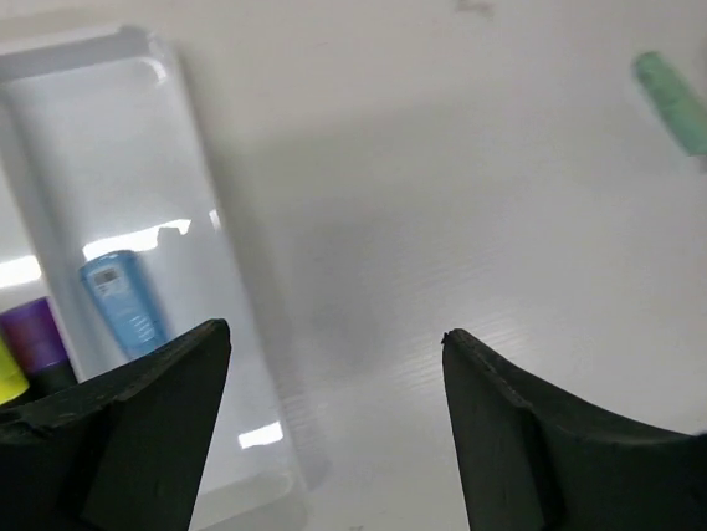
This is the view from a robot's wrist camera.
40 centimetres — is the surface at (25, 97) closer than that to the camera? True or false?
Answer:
True
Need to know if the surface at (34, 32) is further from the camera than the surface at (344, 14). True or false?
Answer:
False
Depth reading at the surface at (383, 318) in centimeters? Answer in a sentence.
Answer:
The z-distance from the camera to the surface at (383, 318) is 30.2 centimetres.
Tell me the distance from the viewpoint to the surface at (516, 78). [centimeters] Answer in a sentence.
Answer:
The camera is separated from the surface at (516, 78) by 31.0 centimetres.
